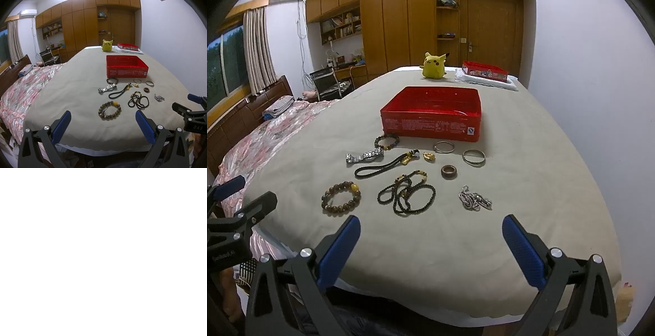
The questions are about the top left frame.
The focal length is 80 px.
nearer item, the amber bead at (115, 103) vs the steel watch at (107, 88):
amber bead
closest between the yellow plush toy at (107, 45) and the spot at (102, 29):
yellow plush toy at (107, 45)
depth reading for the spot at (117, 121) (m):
0.239
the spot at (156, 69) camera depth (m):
0.528
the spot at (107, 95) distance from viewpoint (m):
0.334
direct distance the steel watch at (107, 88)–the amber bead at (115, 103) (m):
0.098
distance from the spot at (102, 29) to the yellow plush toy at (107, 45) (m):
1.727
